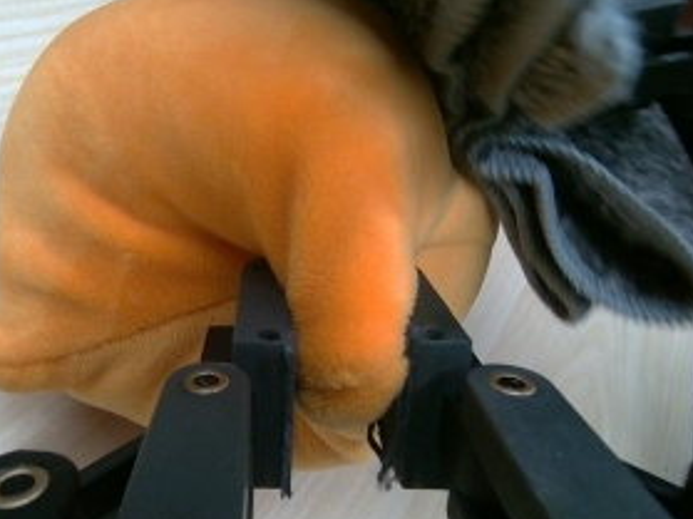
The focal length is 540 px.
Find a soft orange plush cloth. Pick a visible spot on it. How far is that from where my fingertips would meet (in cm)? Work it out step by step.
Where the fingertips would meet: at (326, 309), depth: about 11.4 cm
Soft orange plush cloth: at (224, 137), depth: about 8.2 cm
Forward = object depth - fingertip depth = 8.2 - 11.4 = -3.2 cm
Right of the fingertips: about -1.8 cm
Down from the fingertips: about -2.8 cm
Total distance = sqrt(forward^2 + right^2 + down^2) = sqrt((-3.2)^2 + (-1.8)^2 + (-2.8)^2) = 4.6 cm
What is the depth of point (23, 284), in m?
0.098
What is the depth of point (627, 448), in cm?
24.2
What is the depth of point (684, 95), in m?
0.098
